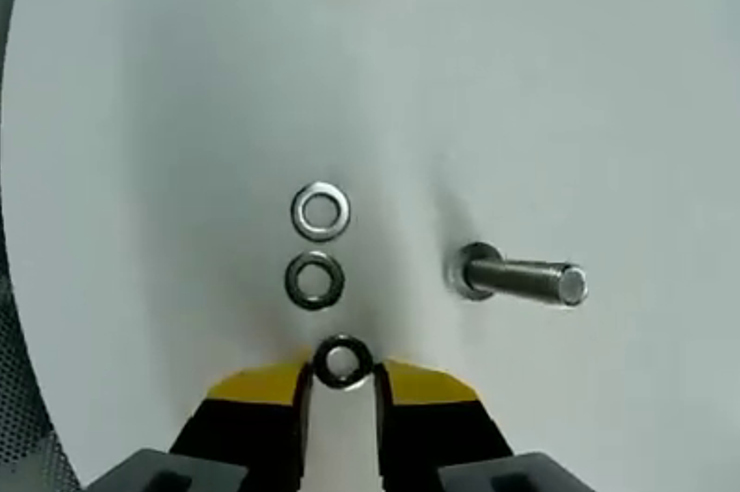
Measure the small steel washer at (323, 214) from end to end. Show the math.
True span ≈ 1.9 cm
Edge pixels: (300, 191), (340, 232)
Span in the image = √((340 − 300)² + (232 − 191)²) = 57 px
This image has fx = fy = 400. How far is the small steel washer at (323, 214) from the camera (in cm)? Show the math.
Distance = focal length × true span ÷ span in the image = 400 × 1.9 ÷ 57 = 13.3 cm
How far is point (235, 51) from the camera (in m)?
0.141
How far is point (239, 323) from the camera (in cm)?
12.7
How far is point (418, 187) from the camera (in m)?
0.133
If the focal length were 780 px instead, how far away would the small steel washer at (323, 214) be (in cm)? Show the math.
Distance = focal length × true span ÷ span in the image = 780 × 1.9 ÷ 57 = 26.0 cm
